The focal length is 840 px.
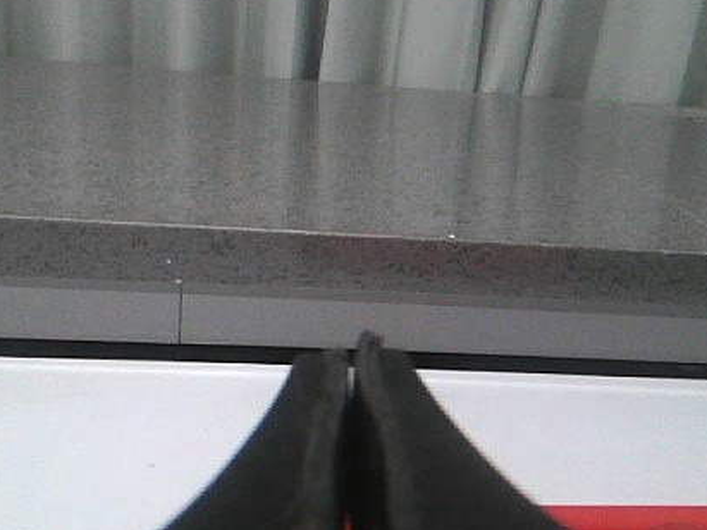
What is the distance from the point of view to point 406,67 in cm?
109.8

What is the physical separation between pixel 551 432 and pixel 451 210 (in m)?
0.174

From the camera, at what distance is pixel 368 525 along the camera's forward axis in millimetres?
93

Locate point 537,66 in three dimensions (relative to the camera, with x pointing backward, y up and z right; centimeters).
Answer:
(-109.2, 26.0, 24.1)

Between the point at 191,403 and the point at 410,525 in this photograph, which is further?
the point at 191,403

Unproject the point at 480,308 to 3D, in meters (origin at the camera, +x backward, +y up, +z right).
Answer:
(-0.577, -0.030, 0.087)

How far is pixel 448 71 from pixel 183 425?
723 millimetres

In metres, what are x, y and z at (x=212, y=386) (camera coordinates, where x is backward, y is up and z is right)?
(-0.550, -0.078, -0.091)

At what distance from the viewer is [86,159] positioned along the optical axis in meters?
0.672

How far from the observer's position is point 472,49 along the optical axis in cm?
107.2

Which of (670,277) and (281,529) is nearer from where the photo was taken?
(281,529)

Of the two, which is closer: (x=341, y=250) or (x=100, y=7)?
(x=341, y=250)

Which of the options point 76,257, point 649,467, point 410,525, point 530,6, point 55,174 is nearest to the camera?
point 410,525

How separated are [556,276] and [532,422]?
0.099 m

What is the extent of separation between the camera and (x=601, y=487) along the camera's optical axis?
0.482 metres

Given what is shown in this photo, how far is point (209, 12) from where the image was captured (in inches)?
42.06

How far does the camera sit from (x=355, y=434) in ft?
0.355

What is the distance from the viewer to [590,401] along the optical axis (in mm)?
570

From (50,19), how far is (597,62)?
2.322ft

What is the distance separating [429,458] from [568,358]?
1.793 ft

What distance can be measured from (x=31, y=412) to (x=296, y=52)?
0.696 meters

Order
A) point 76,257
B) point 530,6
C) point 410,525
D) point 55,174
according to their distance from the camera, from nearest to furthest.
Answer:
point 410,525, point 76,257, point 55,174, point 530,6

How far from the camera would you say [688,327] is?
1.988 feet
